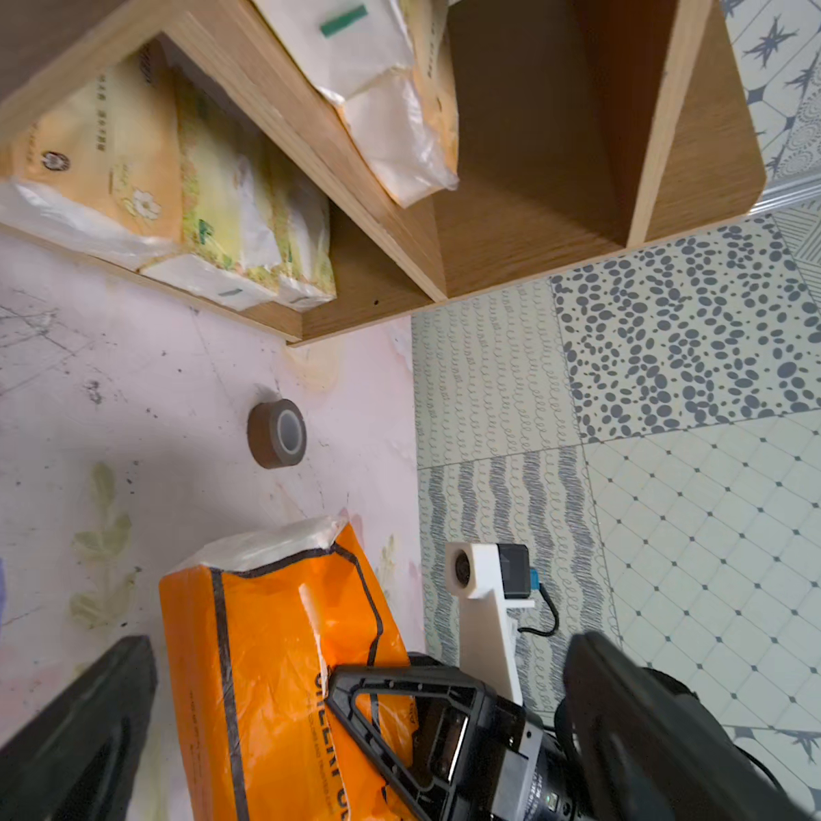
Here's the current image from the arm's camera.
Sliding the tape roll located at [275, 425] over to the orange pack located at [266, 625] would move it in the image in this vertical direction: down.
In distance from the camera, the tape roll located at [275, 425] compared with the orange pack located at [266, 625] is farther.
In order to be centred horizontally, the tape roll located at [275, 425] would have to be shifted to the right.
